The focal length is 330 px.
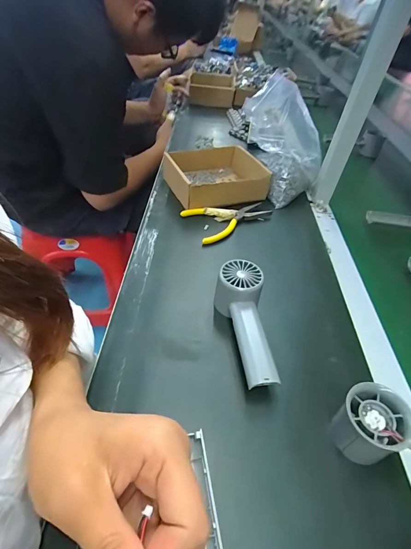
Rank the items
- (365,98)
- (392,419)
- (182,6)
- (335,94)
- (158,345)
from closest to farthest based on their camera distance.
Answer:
1. (392,419)
2. (158,345)
3. (365,98)
4. (182,6)
5. (335,94)

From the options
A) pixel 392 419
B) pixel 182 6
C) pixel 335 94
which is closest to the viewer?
pixel 392 419

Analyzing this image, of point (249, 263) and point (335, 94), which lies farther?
point (335, 94)

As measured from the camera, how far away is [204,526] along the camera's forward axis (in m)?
0.14

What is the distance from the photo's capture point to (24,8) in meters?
0.65

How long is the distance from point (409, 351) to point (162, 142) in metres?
0.81

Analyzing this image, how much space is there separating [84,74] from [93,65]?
30 mm

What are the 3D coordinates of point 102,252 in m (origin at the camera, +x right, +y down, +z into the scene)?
(-0.371, -0.080, 1.165)

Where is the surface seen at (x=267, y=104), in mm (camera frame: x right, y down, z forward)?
(122, -331, 637)

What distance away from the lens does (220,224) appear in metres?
0.56

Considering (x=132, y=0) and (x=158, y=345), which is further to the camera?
(x=132, y=0)

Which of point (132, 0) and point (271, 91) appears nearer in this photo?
point (271, 91)

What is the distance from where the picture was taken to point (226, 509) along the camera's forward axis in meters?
0.28

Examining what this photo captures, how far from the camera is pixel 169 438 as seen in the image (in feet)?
0.49

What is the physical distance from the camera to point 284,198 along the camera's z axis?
0.62m

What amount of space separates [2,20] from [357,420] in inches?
36.84

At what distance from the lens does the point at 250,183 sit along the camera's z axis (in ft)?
1.91

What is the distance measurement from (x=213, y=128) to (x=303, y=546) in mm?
899

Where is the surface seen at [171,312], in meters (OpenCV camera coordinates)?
(-0.042, 0.047, 0.405)

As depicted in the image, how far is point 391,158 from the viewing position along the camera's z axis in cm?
85.7

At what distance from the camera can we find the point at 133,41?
2.337ft

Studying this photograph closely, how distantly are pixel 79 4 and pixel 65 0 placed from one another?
0.106 feet

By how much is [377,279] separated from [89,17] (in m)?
0.72
